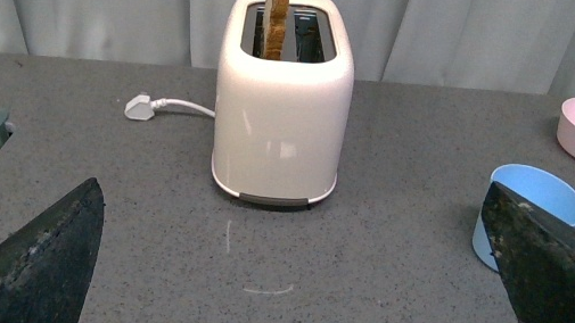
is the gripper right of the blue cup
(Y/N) N
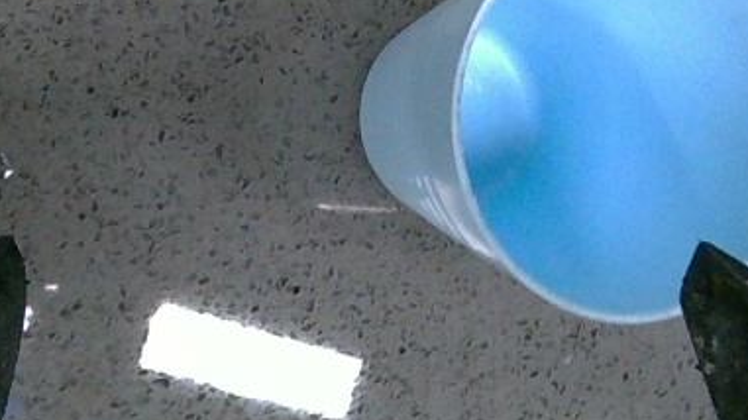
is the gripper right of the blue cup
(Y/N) N
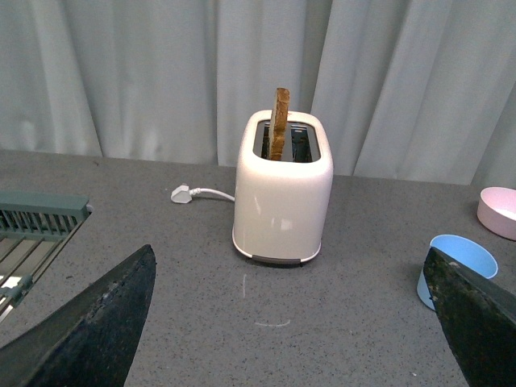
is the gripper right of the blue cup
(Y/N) N
